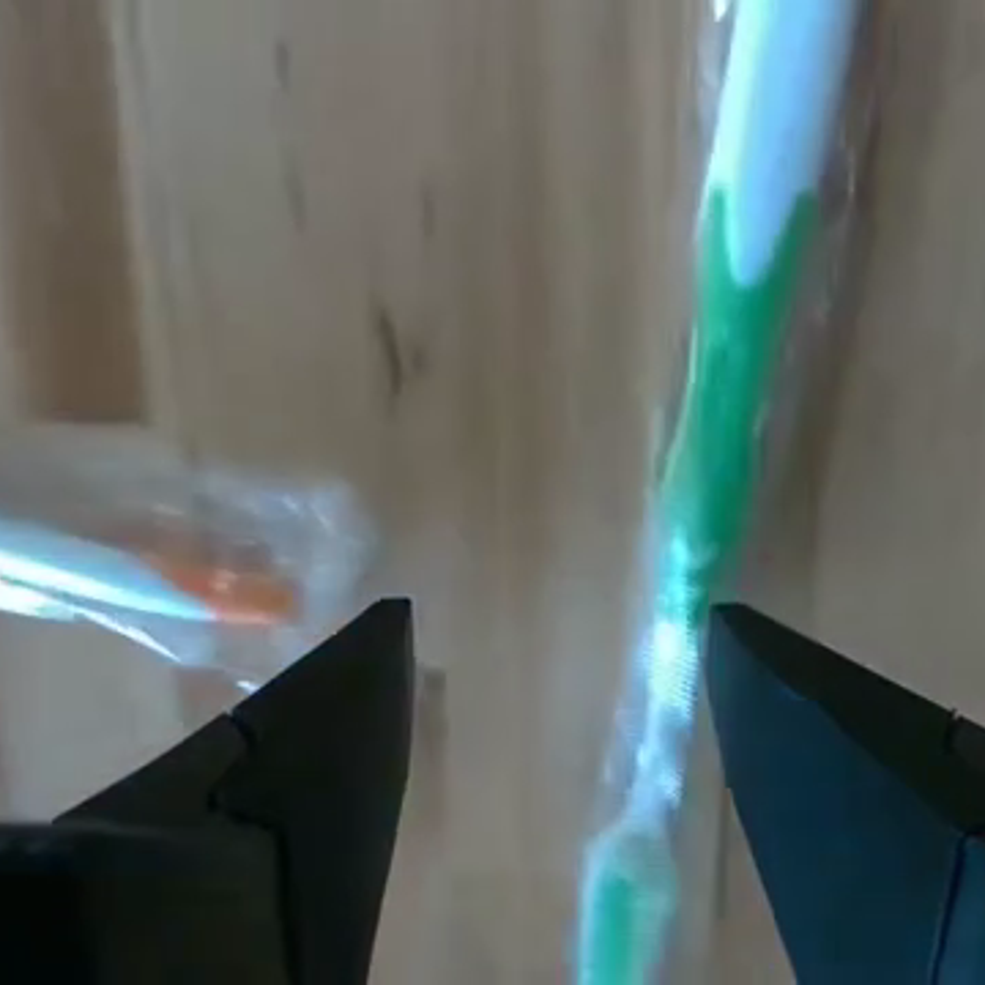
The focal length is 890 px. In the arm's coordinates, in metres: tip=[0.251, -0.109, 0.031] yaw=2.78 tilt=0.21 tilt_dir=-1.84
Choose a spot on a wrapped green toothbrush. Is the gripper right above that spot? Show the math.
Wrapped green toothbrush: pixel (701, 521)
Going straight down, the gripper lands at: (545, 603)
Gap right in the picture ≈ 0.023 m
Gap up in the picture ≈ 0.014 m
Picture right, in the arm's axes = (cos(yaw), sin(yaw)) = (cos(2.78), sin(2.78)) = (-0.935, 0.354)
Picture up, in the arm's axes = (-sin(yaw), cos(yaw)) = (-0.354, -0.935)
Move = gap right · picture right + gap up · picture up = 0.023 · (-0.935, 0.354) + 0.014 · (-0.354, -0.935) = (-0.026, -0.005) m
Target = tip + move = (0.251, -0.109) + (-0.026, -0.005) = (0.225, -0.114) m
Length of the move = √((-0.026)² + (-0.005)²) = 0.026 m
Lined up (within 0.02 m)? 0.026 ≥ 0.02, so no
